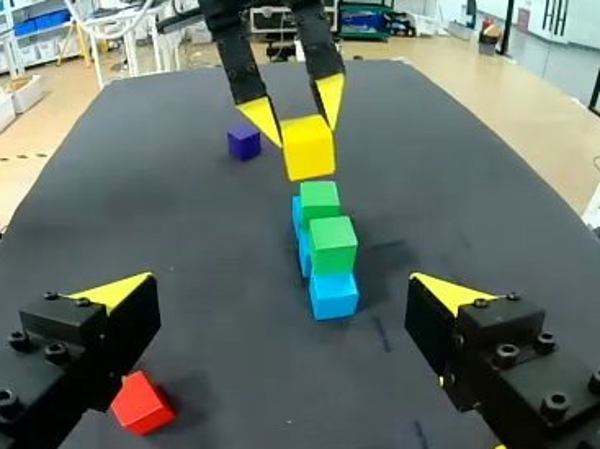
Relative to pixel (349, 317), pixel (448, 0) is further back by 3598 mm.
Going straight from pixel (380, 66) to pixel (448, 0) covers 4681 mm.
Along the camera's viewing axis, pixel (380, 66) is 677 mm out.
